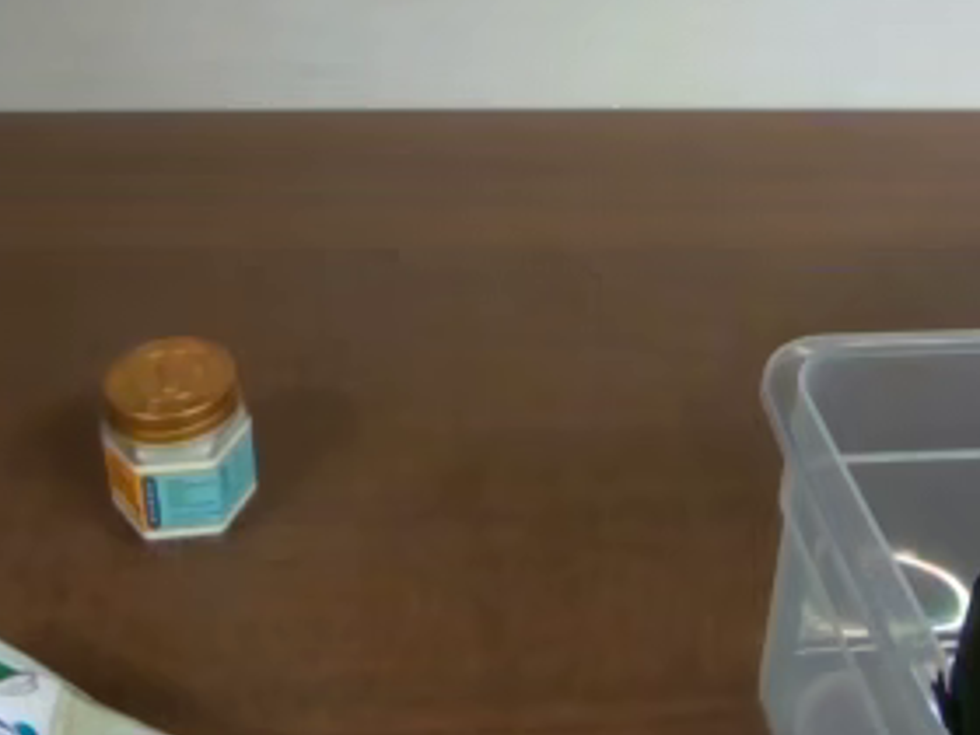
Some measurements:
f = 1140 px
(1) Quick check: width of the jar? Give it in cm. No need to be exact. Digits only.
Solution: 4
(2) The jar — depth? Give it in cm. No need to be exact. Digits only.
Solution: 32
